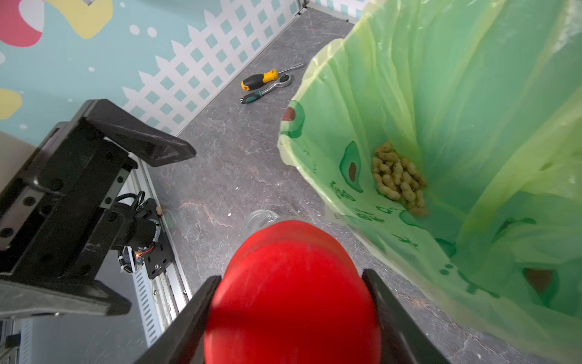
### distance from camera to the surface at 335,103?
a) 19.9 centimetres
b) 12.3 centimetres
a

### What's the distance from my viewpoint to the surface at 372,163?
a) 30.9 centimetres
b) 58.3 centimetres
a

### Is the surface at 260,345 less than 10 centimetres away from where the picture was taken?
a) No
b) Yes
b

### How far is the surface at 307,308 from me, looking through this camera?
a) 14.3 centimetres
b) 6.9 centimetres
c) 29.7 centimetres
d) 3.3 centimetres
b

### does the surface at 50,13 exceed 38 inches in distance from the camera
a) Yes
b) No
b

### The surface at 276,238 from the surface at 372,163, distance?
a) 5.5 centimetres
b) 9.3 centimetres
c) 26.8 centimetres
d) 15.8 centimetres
c

